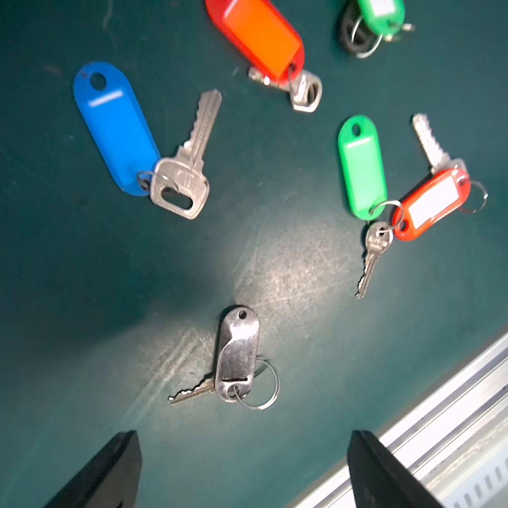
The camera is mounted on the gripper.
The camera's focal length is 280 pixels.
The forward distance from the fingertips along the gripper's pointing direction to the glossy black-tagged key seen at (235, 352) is 2.2 in.
